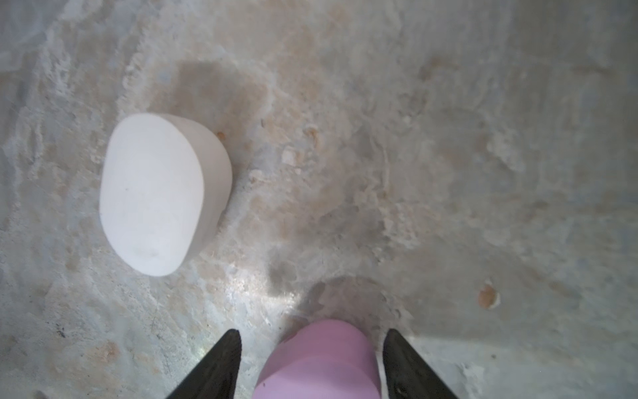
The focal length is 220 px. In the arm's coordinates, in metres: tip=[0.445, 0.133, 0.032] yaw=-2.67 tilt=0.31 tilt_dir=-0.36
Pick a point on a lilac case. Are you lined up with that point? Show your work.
Lilac case: pixel (321, 359)
Where the gripper would land: (310, 339)
Gap right in the image ~ 0.006 m
Gap up in the image ~ 0.004 m
Image right, in the arm's axes = (cos(yaw), sin(yaw)) = (cos(-2.67), sin(-2.67)) = (-0.891, -0.454)
Image up, in the arm's axes = (-sin(yaw), cos(yaw)) = (0.454, -0.891)
Move = gap right * image right + gap up * image up = 0.006 * (-0.891, -0.454) + 0.004 * (0.454, -0.891) = (-0.004, -0.006) m
Goal = tip + move = (0.445, 0.133) + (-0.004, -0.006) = (0.441, 0.127) m
Distance to move = sqrt((-0.004)**2 + (-0.006)**2) = 0.007 m
Lined up (within 0.02 m)? 0.007 < 0.02, so yes
